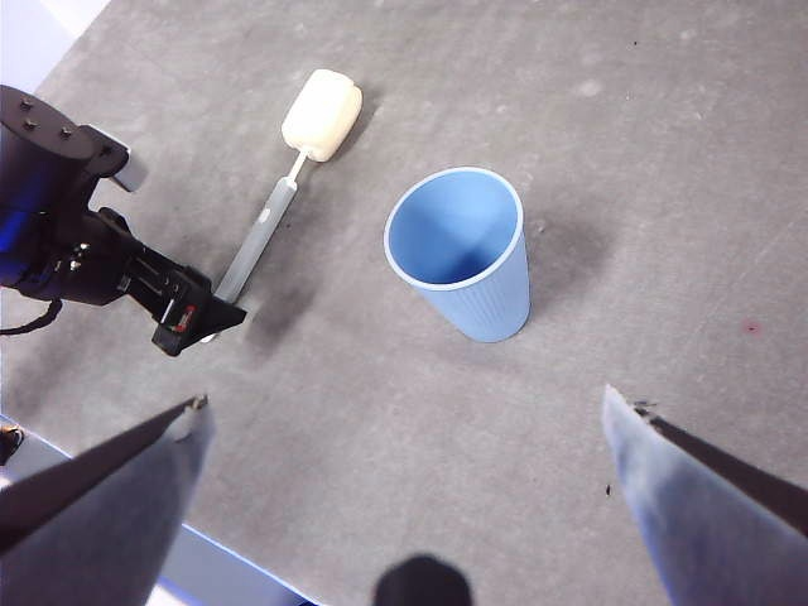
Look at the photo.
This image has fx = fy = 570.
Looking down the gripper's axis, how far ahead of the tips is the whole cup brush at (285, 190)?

The whole cup brush at (285, 190) is 16.2 in ahead.

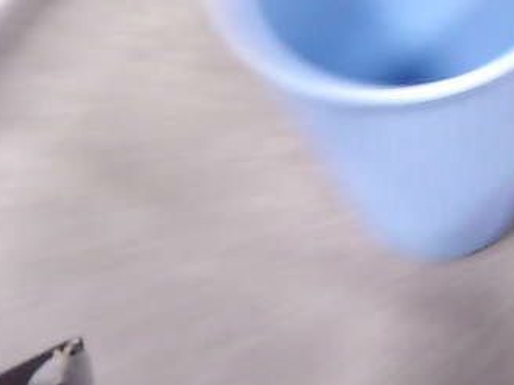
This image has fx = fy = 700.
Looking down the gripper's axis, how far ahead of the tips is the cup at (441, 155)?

The cup at (441, 155) is 1.8 in ahead.

